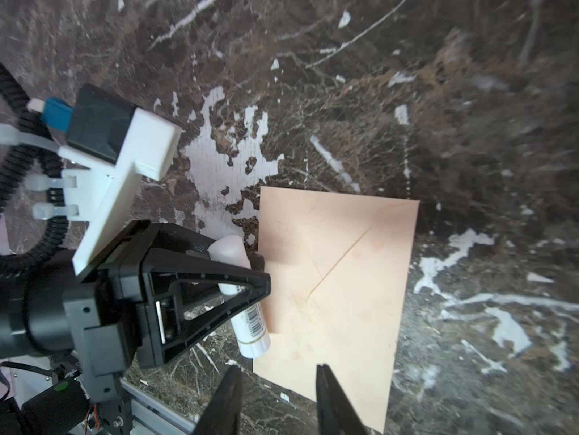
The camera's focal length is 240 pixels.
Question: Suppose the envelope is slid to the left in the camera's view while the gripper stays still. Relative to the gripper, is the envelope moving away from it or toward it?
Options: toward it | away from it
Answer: toward it

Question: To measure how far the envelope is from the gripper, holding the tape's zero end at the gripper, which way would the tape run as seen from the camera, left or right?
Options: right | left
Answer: right

